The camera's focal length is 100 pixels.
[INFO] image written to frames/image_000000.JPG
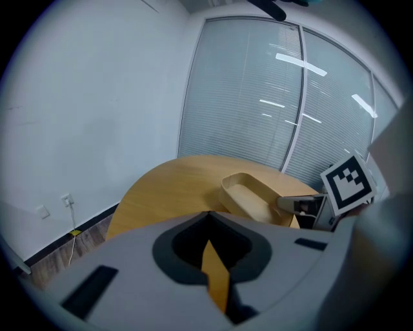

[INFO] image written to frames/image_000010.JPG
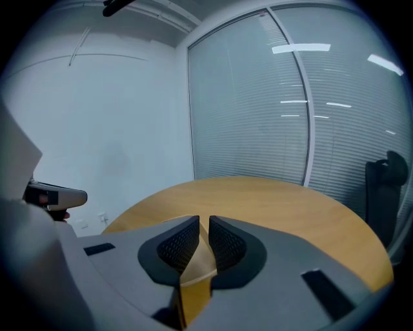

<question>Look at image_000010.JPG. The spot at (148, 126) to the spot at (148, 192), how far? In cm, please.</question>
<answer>67.3</answer>
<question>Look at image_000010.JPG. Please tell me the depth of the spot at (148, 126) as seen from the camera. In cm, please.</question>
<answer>85.1</answer>
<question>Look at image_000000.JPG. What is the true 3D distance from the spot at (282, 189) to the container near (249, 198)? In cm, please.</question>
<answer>29.5</answer>
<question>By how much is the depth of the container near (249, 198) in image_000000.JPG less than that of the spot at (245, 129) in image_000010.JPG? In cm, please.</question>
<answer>44.0</answer>
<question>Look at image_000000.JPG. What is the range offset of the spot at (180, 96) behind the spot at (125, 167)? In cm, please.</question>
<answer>13.4</answer>
